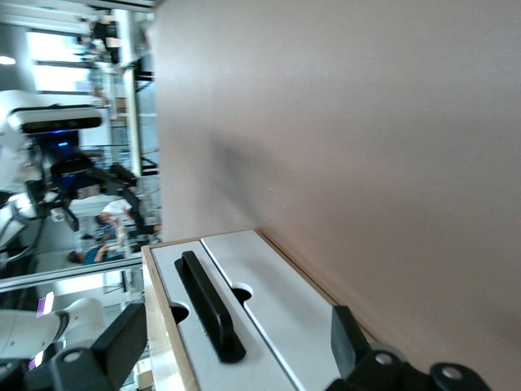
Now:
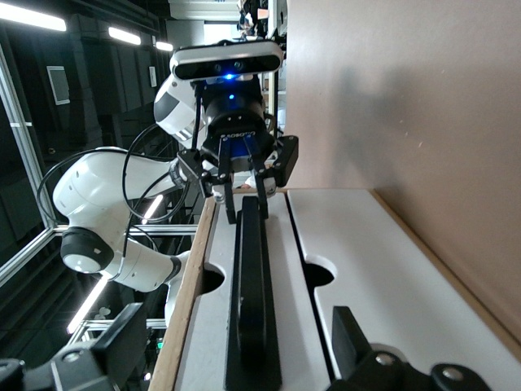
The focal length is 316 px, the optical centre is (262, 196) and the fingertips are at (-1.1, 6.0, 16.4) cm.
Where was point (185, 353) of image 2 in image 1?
[189, 354]
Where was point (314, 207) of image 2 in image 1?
[223, 248]
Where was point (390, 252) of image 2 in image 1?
[278, 273]
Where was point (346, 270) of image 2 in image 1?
[258, 289]
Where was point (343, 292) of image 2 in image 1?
[262, 303]
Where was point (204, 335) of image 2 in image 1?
[194, 342]
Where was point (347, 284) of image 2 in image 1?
[262, 298]
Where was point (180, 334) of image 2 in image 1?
[180, 346]
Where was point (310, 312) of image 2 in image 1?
[246, 316]
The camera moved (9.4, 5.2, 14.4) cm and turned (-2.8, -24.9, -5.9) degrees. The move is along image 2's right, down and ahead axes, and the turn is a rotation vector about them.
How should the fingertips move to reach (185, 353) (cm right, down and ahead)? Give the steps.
Match in image 1: (189, 354)
Lens distortion: small
Corrected for the turn = (189, 354) rotated by (2.8, 24.9, 5.9) degrees = (314, 332)
Shift in x = 314 - 185 = 129 px
Pixels from centre = 314 - 262 = 52 px
Depth = (focal length · move right - pixels from centre · move ahead) / shift = (316 · 9.4 - 52 · 14.4) / 129 = (2970.4 - 748.8) / 129 = 2221.6 / 129 = 17.2 cm
Right of the camera = (x - centre x) · depth / focal length = (185 - 262) · 17.2 / 316 = -4.2 cm
Down from the camera = (y - centre y) · depth / focal length = (353 - 196) · 17.2 / 316 = 8.5 cm
From the fingertips = (right, down, depth) - fingertips = (-4.2, 8.5, 17.2) - (-1.1, 6.0, 16.4) = (-3.1, 2.5, 0.8) cm
If I closed now, would that point be between the fingertips? no
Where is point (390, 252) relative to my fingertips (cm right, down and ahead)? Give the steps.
Match in image 1: (278, 273)
Lens distortion: small
Corrected for the turn = (278, 273) rotated by (2.8, 24.9, 5.9) degrees = (418, 274)
Shift in x = 418 - 390 = 28 px
Pixels from centre = 418 - 262 = 156 px
Depth = (focal length · move right - pixels from centre · move ahead) / shift = (316 · 9.4 - 156 · 14.4) / 28 = (2970.4 - 2246.4) / 28 = 724 / 28 = 25.9 cm
Right of the camera = (x - centre x) · depth / focal length = (390 - 262) · 25.9 / 316 = 10.5 cm
Down from the camera = (y - centre y) · depth / focal length = (252 - 196) · 25.9 / 316 = 4.6 cm
From the fingertips = (right, down, depth) - fingertips = (10.5, 4.6, 25.9) - (-1.1, 6.0, 16.4) = (11.6, -1.4, 9.5) cm
If I closed now, would that point be between the fingertips? no
